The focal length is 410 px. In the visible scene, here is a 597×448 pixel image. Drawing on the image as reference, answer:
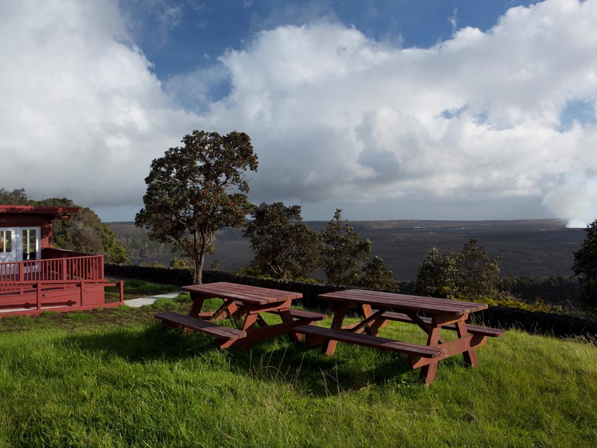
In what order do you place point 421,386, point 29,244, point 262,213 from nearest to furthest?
point 421,386 < point 29,244 < point 262,213

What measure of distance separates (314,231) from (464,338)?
630 inches

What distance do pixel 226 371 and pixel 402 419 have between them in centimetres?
173

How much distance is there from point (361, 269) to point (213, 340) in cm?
1713

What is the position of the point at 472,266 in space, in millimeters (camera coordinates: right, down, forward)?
(9298, 2262, 22085)

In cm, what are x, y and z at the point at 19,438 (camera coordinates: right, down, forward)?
(-196, 151, 293)

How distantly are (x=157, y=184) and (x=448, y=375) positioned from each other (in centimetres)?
1313

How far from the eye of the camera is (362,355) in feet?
15.1

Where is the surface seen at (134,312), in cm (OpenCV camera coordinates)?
(-424, 228, 1074)

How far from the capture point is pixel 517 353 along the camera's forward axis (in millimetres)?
4844

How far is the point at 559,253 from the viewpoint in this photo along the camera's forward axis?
207 feet

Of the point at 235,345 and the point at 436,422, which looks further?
the point at 235,345

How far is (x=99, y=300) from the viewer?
11745 mm

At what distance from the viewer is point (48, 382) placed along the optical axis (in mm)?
3810

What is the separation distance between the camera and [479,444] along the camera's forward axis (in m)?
2.70

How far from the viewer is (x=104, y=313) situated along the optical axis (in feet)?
34.3

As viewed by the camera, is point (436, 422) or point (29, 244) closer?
point (436, 422)

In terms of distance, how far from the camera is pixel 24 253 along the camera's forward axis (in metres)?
14.1

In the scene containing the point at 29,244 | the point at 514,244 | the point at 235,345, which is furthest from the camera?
the point at 514,244

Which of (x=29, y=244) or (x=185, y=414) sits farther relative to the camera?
(x=29, y=244)

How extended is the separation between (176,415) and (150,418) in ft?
0.62

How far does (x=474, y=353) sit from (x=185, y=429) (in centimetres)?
310

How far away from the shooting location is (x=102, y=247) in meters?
35.4
